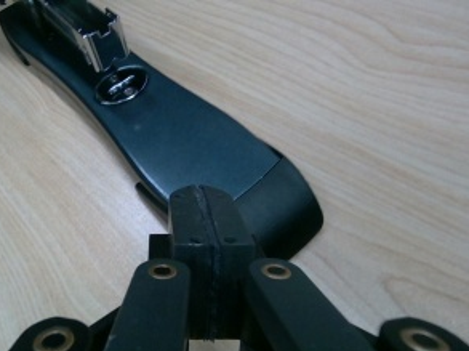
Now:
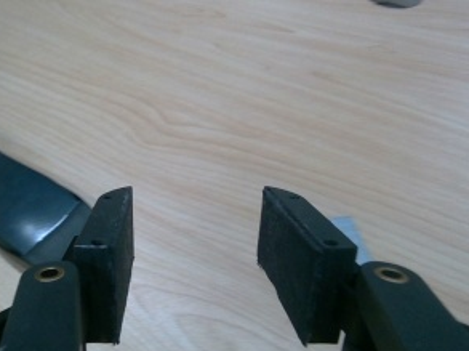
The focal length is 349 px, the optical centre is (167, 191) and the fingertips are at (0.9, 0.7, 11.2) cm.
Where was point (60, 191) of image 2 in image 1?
[250, 139]
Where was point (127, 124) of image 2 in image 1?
[335, 41]
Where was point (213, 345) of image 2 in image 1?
out of view
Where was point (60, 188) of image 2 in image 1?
[250, 135]
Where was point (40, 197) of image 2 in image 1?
[220, 142]
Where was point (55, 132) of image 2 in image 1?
[228, 47]
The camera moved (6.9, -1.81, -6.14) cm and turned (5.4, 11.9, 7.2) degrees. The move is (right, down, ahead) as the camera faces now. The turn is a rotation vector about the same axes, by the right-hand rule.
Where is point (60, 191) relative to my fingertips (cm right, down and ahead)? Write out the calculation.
Same point in image 1: (250, 139)
Lens distortion: small
With the camera's turn undone = (250, 139) rotated by (-5.4, -11.9, -7.2) degrees = (171, 168)
Disparity in x = 171 − 60 = 111 px
Pixels from centre = 171 − 167 = 4 px
Depth = (focal length × move right − pixels from centre × move ahead) / disparity = (349 × 6.9 − 4 × (-6.14)) / 111 = (2408.1 − (-24.56)) / 111 = 2432.66 / 111 = 21.9 cm
Right of the camera = (x − centre x) × depth / focal length = (60 − 167) × 21.9 / 349 = -6.7 cm
Down from the camera = (y − centre y) × depth / focal length = (191 − 191) × 21.9 / 349 = 0.0 cm
From the fingertips = (right, down, depth) − fingertips = (-6.7, 0.0, 21.9) − (0.9, 0.7, 11.2) = (-7.6, -0.7, 10.7) cm
Between the fingers? no
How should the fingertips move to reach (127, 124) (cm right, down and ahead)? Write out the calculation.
Same point in image 1: (335, 41)
Lens distortion: small
With the camera's turn undone = (335, 41) rotated by (-5.4, -11.9, -7.2) degrees = (233, 74)
Disparity in x = 233 − 127 = 106 px
Pixels from centre = 233 − 167 = 66 px
Depth = (focal length × move right − pixels from centre × move ahead) / disparity = (349 × 6.9 − 66 × (-6.14)) / 106 = (2408.1 − (-405.24)) / 106 = 2813.34 / 106 = 26.5 cm
Right of the camera = (x − centre x) × depth / focal length = (127 − 167) × 26.5 / 349 = -3.0 cm
Down from the camera = (y − centre y) × depth / focal length = (124 − 191) × 26.5 / 349 = -5.1 cm
From the fingertips = (right, down, depth) − fingertips = (-3.0, -5.1, 26.5) − (0.9, 0.7, 11.2) = (-3.9, -5.8, 15.3) cm
Between the fingers? no
